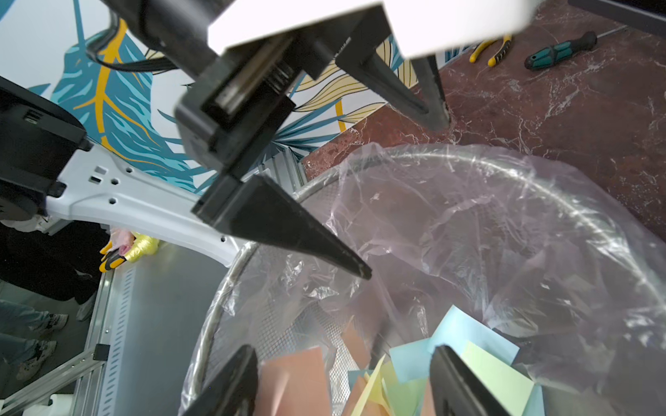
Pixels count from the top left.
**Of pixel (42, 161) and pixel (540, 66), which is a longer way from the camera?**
Farther: pixel (540, 66)

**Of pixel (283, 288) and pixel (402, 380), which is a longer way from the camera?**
Farther: pixel (402, 380)

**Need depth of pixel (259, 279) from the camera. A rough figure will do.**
21cm.

